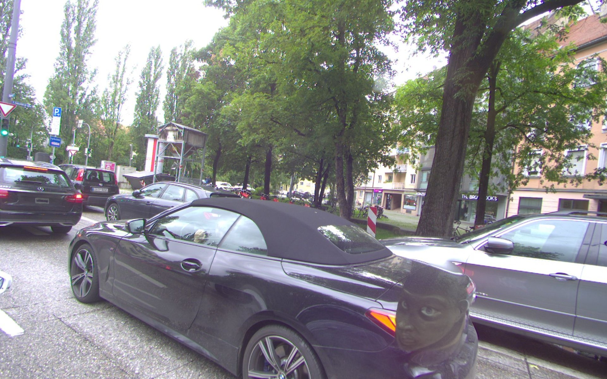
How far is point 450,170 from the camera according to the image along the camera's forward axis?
9.45 meters

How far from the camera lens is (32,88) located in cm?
4358

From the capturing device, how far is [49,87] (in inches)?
1910

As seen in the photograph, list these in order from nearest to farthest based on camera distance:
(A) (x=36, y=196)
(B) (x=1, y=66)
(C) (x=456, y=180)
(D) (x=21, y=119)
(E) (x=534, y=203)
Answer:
1. (A) (x=36, y=196)
2. (C) (x=456, y=180)
3. (E) (x=534, y=203)
4. (B) (x=1, y=66)
5. (D) (x=21, y=119)

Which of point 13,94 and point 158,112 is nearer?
point 13,94

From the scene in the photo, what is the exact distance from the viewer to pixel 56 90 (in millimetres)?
49254

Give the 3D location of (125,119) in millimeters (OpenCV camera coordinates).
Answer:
(-33468, -14009, 58103)

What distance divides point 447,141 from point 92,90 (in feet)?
194

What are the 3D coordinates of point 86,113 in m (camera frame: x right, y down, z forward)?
(-35.47, -13.16, 50.73)

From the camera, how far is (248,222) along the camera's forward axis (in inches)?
105

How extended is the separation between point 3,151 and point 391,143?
5824 cm

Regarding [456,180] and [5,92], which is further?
[5,92]

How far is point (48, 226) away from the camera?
242 inches

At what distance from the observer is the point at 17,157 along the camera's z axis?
47599 mm

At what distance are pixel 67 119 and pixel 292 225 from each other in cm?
6230

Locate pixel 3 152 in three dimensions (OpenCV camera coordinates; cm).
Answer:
(-4460, -644, 4620)

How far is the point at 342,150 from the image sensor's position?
547 inches

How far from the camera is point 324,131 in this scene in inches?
504

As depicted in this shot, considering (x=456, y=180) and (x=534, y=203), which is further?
(x=534, y=203)

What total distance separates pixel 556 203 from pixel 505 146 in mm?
12891

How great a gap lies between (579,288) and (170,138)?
1968cm

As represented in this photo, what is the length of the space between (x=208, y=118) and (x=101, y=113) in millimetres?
41232

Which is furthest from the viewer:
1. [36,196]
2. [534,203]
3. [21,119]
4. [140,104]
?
[140,104]
